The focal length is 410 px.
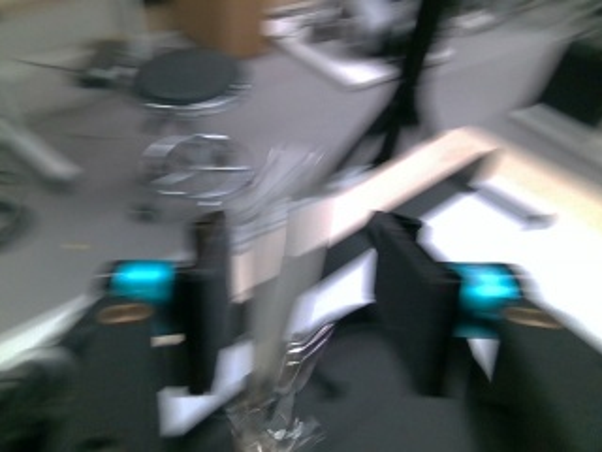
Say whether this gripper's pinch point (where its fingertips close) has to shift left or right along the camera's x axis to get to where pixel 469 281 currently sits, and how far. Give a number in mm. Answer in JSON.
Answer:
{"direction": "right", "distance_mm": 31}

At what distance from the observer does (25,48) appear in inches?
72.78

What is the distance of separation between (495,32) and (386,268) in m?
2.970

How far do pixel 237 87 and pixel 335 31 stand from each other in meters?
1.403

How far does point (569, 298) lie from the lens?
16.32 inches

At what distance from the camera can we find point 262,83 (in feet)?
6.177

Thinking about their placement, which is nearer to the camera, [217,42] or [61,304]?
[61,304]

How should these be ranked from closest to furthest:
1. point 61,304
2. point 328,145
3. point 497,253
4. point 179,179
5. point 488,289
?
point 488,289 → point 497,253 → point 61,304 → point 179,179 → point 328,145

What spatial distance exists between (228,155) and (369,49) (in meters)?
1.133

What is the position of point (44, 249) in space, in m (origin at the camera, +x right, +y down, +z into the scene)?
(-0.747, 0.069, 1.114)

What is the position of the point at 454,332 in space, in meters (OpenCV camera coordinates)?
(0.028, 0.019, 0.077)

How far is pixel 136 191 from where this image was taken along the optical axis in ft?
4.354

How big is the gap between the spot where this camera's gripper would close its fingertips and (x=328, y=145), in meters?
1.493

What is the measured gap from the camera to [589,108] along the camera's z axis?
1.692 metres

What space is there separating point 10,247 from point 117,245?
1.010 ft

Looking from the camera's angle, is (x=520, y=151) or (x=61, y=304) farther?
(x=520, y=151)

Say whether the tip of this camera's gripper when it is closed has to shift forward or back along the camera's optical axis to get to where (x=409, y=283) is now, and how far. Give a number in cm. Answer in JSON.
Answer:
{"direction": "back", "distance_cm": 2.8}

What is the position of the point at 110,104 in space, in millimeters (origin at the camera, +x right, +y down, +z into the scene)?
(-825, -526, 1683)

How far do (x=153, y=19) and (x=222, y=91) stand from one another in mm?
1576

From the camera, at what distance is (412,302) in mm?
83

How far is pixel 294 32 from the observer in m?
2.251

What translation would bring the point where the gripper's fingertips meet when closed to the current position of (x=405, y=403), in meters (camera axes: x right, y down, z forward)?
(0.078, 0.128, 0.203)

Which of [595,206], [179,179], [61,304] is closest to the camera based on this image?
[595,206]

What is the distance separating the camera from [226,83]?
1033 mm

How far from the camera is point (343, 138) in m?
1.615

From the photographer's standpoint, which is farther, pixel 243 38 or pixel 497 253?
pixel 243 38
